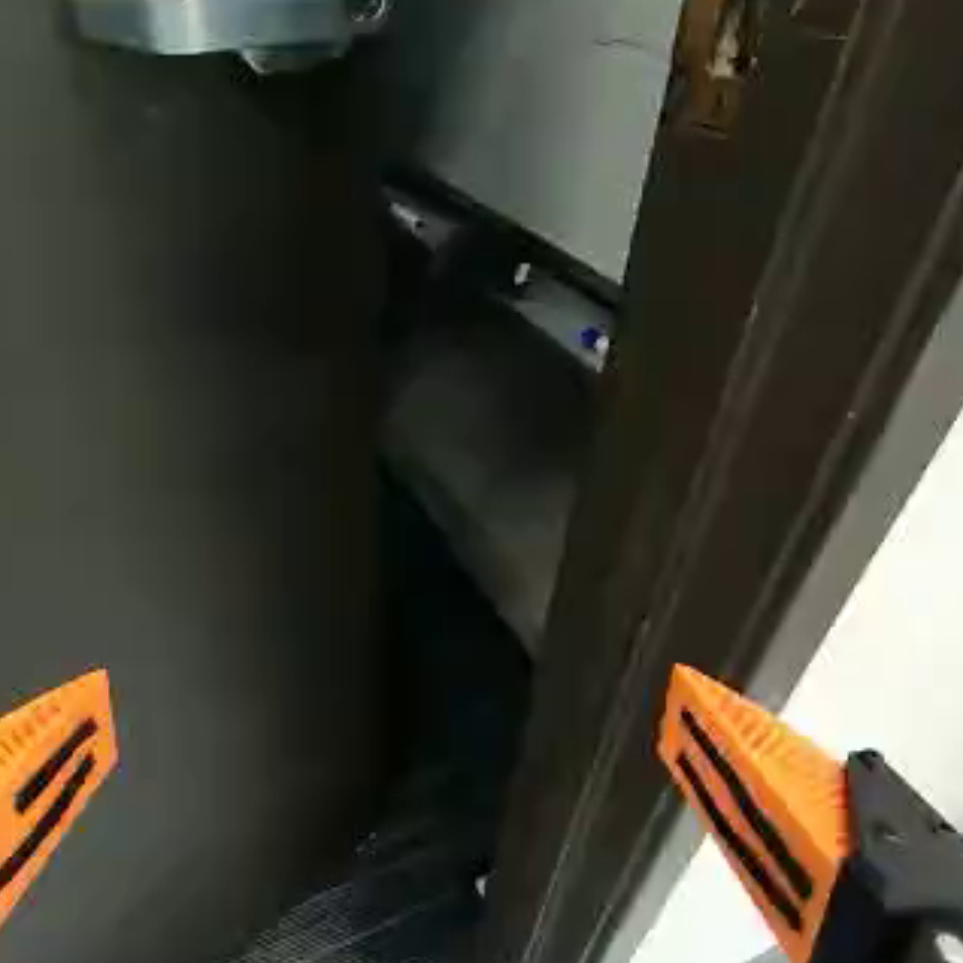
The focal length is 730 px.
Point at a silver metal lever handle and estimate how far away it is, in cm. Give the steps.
Position in the image: (322, 7)
Edges: (78, 21), (392, 3)
Apparent size = √((392 - 78)² + (21 - 3)²) = 315 px
Physical size ≈ 14.4 cm
Depth = focal length · physical size / apparent size = 730 · 14.4 / 315 = 33.4 cm
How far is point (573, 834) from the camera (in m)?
0.488
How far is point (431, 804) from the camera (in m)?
1.092
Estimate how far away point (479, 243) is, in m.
0.964
